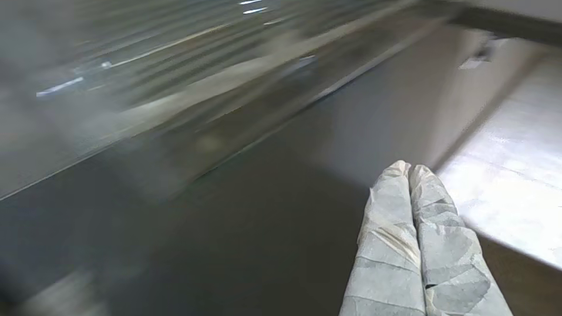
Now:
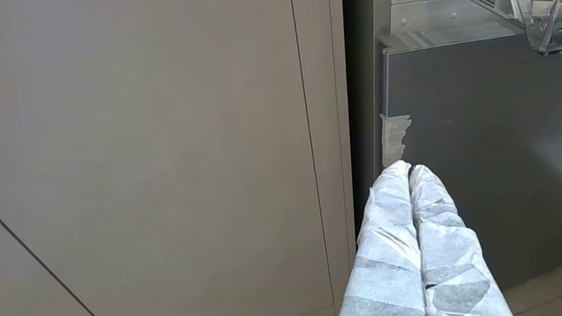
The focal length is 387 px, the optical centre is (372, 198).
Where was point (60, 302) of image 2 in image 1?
out of view
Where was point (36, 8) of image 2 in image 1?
out of view
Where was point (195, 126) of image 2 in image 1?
out of view
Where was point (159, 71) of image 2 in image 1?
out of view
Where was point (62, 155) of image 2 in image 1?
out of view
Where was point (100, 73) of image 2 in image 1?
out of view
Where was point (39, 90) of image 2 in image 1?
out of view
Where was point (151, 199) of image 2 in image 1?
out of view
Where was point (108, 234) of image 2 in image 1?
out of view
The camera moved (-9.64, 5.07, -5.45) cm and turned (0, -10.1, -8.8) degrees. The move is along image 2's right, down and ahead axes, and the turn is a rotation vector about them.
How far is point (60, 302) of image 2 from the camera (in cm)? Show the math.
Same point in image 1: out of view, so can't triangulate
Depth ≈ 65.9 cm
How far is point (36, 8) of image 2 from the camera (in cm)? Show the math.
Same point in image 1: out of view, so can't triangulate
Depth ≈ 40.0 cm
